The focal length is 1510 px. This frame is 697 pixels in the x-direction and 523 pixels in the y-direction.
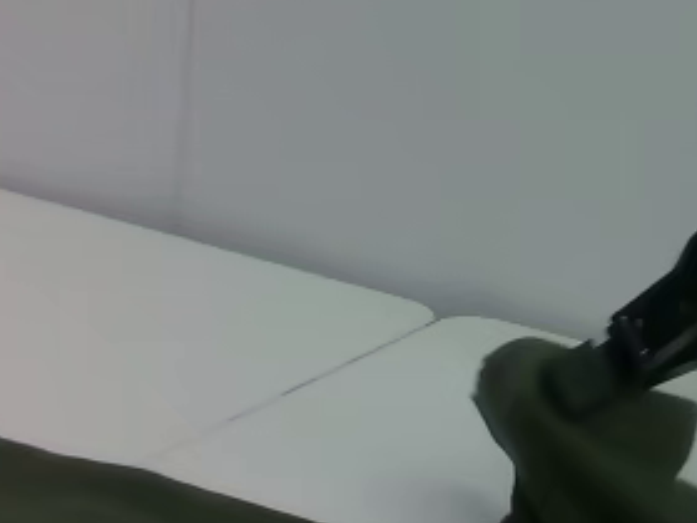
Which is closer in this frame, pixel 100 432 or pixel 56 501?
pixel 56 501

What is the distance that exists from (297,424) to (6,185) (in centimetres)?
41.6

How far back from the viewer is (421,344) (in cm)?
80.0

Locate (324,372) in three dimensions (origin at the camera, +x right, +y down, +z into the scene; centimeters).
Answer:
(-1.1, 5.4, 74.4)

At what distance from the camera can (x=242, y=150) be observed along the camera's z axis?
0.930 metres

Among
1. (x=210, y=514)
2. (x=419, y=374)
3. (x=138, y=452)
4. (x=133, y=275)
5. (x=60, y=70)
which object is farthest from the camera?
(x=60, y=70)

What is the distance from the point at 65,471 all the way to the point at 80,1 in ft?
1.469

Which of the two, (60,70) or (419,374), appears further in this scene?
(60,70)

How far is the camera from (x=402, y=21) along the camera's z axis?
33.99 inches

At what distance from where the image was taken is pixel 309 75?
0.898 m

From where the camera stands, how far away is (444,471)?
0.640m

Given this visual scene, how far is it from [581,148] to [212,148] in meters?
0.238

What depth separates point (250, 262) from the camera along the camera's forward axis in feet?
2.998

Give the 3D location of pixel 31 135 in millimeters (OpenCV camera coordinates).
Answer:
(-201, -81, 1000)

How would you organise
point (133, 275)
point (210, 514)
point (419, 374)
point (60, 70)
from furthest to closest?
point (60, 70)
point (133, 275)
point (419, 374)
point (210, 514)

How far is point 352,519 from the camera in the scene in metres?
0.585

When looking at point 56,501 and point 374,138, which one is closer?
point 56,501

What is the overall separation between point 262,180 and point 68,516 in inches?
15.68

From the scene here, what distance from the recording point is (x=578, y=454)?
49.9cm

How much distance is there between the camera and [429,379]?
750 mm

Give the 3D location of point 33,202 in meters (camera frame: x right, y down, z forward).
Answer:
(-0.197, -0.037, 0.985)

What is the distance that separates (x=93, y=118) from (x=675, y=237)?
15.05 inches

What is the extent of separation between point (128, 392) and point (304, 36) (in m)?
0.288
